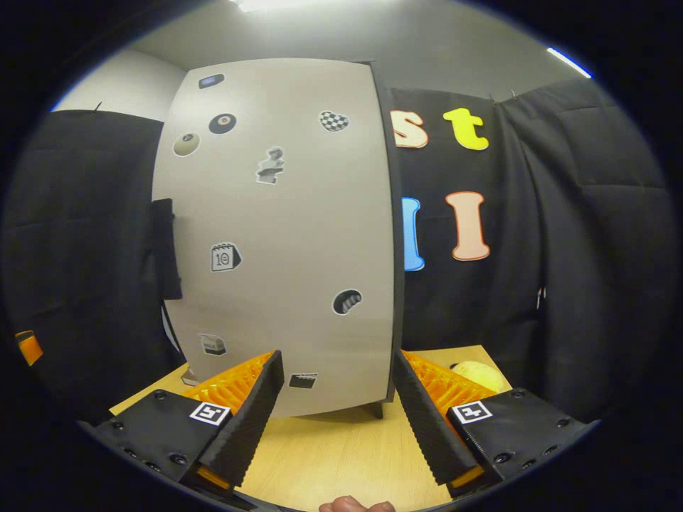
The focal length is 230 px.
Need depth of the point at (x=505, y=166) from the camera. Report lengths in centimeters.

about 76.2cm

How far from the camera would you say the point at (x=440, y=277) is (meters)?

about 0.832m

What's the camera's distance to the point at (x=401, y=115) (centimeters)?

about 81.7cm

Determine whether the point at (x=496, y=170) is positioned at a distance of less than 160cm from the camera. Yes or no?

yes

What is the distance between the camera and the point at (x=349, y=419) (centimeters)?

about 46.0cm

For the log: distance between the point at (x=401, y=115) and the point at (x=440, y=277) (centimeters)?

about 82.5cm

